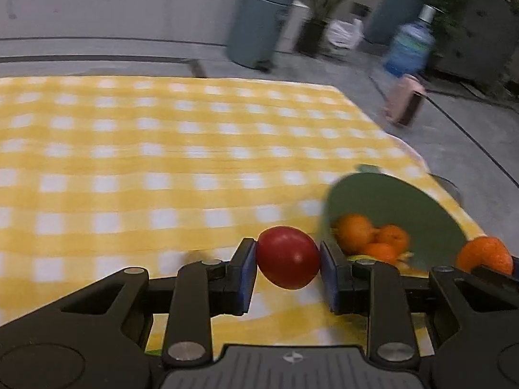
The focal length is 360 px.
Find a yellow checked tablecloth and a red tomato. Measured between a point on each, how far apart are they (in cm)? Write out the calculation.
Yellow checked tablecloth: pixel (99, 155), depth ≈ 38.9 cm
Red tomato: pixel (288, 257), depth ≈ 13.6 cm
Offset across the image ≈ 23.9 cm
Depth offset = 38.9 - 13.6 = 25.3 cm
Distance = sqrt(offset across the image^2 + depth offset^2) = sqrt(23.9^2 + 25.3^2) = 34.8 cm
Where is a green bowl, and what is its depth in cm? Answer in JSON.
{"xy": [391, 198], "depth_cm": 43.4}
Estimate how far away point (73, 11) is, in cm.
128.8
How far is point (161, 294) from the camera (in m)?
0.093
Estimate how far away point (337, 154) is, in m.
0.574
